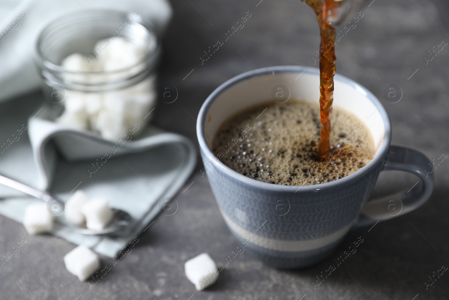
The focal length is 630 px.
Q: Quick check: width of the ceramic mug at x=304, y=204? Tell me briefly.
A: Close to 9.0 centimetres.
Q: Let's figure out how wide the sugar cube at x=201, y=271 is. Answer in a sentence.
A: I'd estimate 1.5 centimetres.
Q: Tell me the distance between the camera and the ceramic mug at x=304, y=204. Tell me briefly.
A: Estimated at 26.2 centimetres.
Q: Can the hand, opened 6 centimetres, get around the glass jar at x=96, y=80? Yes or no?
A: No
